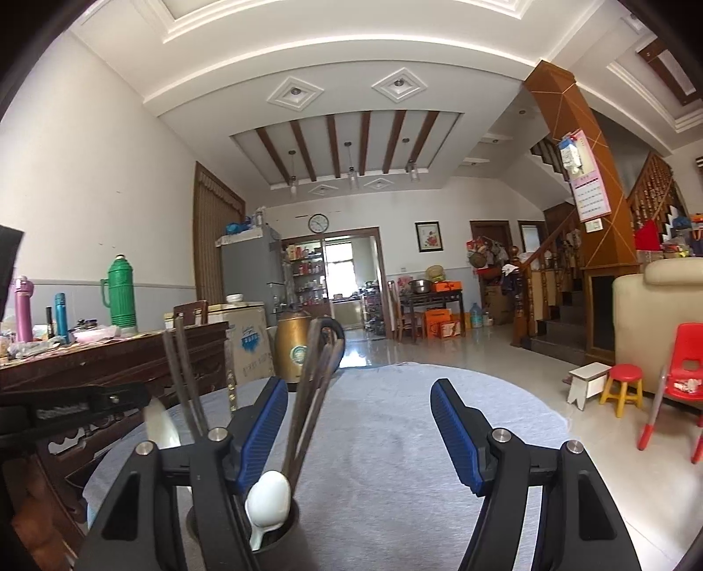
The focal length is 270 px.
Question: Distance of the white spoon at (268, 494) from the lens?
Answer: roughly 0.12 m

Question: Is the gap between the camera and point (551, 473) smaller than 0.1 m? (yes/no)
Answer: yes

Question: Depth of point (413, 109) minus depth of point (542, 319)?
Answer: roughly -0.48 m

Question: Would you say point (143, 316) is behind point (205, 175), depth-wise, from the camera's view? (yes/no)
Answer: no

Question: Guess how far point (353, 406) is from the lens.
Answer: roughly 0.54 m

